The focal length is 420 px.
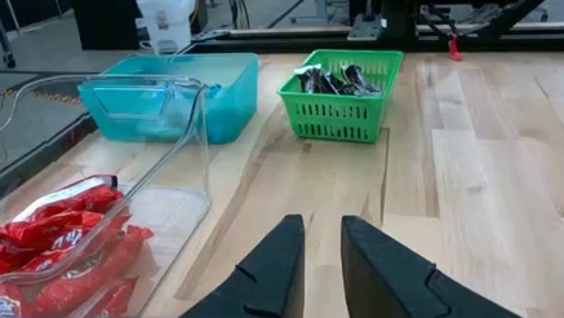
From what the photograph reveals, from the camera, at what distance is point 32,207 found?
0.355 meters

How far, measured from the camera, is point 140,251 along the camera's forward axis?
323 mm

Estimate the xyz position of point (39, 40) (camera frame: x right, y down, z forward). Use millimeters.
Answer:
(-2788, -1357, 4790)

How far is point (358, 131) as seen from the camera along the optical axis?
0.428 meters

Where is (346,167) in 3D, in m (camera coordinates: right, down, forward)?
(0.062, 0.008, 0.402)

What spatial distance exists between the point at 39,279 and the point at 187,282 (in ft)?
0.299

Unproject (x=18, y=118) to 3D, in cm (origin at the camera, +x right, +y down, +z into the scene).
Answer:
(-187.0, -28.9, 296.1)

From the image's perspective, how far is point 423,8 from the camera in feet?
2.283

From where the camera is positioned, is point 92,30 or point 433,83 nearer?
point 433,83

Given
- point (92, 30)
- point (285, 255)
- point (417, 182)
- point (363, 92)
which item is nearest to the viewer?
point (285, 255)

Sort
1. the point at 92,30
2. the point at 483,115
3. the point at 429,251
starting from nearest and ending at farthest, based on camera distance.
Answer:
the point at 429,251, the point at 483,115, the point at 92,30

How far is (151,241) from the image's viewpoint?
1.096ft

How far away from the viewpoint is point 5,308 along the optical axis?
0.244 metres

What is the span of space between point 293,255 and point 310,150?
1.175ft

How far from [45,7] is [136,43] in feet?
6.135

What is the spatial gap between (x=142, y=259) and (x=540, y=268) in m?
0.279

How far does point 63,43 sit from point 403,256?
5315mm

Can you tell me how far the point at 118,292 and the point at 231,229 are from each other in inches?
3.98

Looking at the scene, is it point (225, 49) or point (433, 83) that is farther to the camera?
point (225, 49)

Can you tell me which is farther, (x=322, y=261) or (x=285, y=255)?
(x=322, y=261)

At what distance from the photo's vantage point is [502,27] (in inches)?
25.31

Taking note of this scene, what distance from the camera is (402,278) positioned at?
7.1 centimetres

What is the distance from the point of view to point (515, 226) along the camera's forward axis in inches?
12.14
